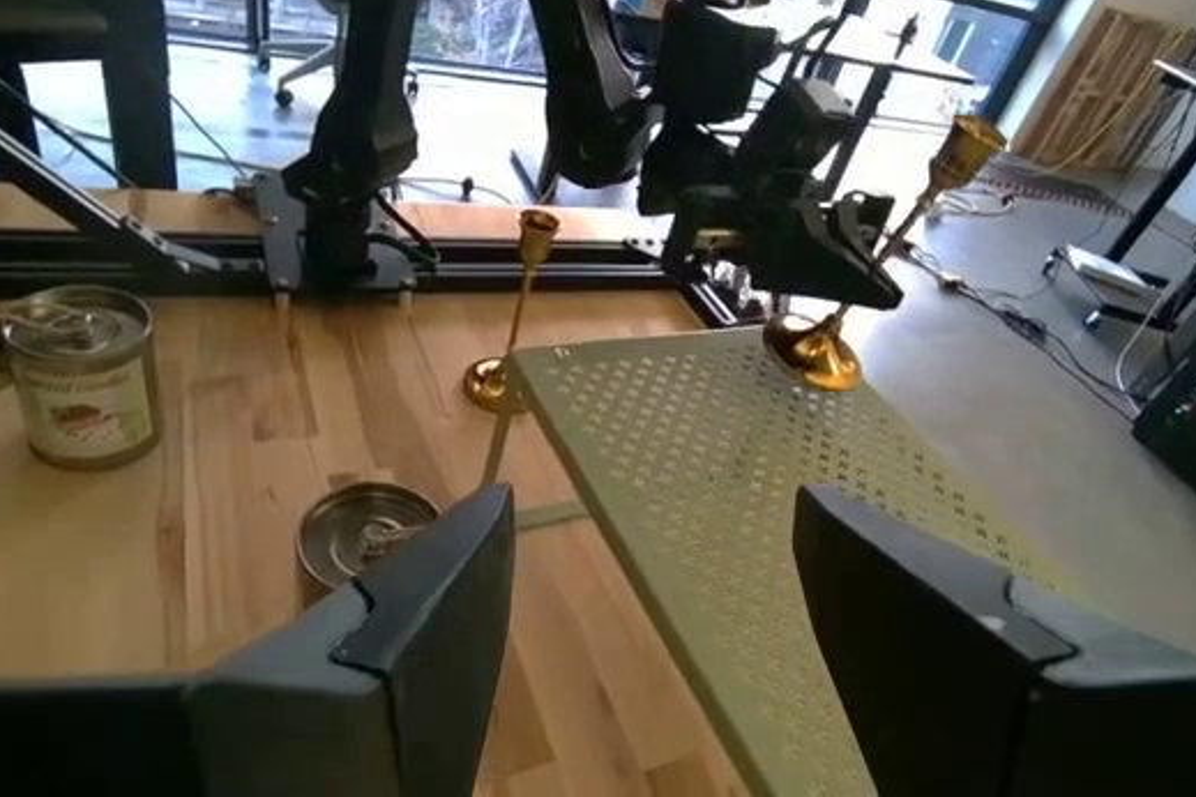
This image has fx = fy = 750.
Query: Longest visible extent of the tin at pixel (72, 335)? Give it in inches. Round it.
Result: 5 in
